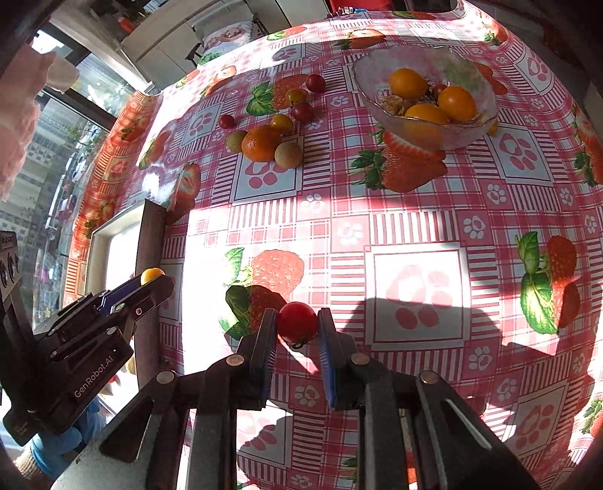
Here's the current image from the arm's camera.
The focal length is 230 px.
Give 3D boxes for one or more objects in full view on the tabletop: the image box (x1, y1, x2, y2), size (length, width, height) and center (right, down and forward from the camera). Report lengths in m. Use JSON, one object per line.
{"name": "beige round fruit", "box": [275, 141, 303, 169], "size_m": [0.022, 0.021, 0.022], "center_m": [-0.009, -0.077, 0.196]}

